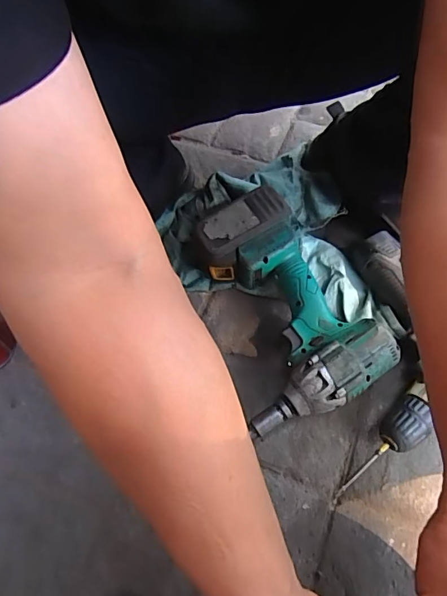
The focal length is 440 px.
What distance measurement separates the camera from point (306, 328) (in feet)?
1.53

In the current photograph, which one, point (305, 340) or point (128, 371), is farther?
point (305, 340)

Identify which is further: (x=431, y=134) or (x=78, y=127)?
(x=431, y=134)

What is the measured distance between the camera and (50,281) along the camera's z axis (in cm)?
21.3

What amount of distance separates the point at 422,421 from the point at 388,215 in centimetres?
24.0

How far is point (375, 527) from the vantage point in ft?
1.37

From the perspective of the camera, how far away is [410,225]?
10.72 inches

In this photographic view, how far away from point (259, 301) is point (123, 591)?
1.051 ft

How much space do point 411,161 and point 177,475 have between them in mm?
227

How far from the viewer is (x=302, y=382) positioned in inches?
17.13

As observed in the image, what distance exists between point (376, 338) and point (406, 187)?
0.20 m

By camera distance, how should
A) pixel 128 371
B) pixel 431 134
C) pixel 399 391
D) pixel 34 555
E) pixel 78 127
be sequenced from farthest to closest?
pixel 399 391 → pixel 34 555 → pixel 431 134 → pixel 128 371 → pixel 78 127

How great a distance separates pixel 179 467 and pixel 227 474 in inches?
1.09

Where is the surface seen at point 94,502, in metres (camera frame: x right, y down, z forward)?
(-0.125, 0.198, 0.428)

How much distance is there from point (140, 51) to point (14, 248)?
0.603 ft

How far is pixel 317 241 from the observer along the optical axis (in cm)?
54.6

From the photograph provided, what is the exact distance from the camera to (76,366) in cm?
21.8

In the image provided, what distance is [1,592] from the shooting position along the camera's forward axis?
1.319 ft

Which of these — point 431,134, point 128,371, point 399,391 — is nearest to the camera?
point 128,371

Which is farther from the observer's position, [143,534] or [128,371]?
[143,534]

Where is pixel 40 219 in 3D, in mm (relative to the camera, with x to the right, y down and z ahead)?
(-82, -35, 198)

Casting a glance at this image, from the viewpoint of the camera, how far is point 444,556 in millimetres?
236

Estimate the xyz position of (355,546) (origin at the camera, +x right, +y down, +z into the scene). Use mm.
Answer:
(122, 230, 410)
